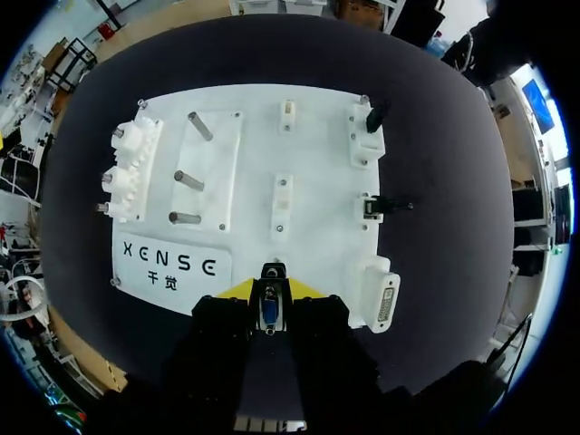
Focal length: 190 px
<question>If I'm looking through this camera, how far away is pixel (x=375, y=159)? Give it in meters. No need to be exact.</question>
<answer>Estimated at 0.16 meters.</answer>
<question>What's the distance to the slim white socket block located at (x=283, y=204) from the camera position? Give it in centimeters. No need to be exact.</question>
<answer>Its depth is about 17 centimeters.</answer>
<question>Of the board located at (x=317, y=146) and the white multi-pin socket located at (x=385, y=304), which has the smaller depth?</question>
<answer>The white multi-pin socket, it seems.</answer>
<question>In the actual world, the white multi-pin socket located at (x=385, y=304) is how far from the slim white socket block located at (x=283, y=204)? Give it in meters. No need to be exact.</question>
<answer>That's roughly 0.12 meters.</answer>
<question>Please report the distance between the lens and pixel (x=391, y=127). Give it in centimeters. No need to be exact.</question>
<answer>About 18 centimeters from the camera.</answer>
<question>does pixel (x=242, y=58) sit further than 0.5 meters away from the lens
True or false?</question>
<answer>False</answer>
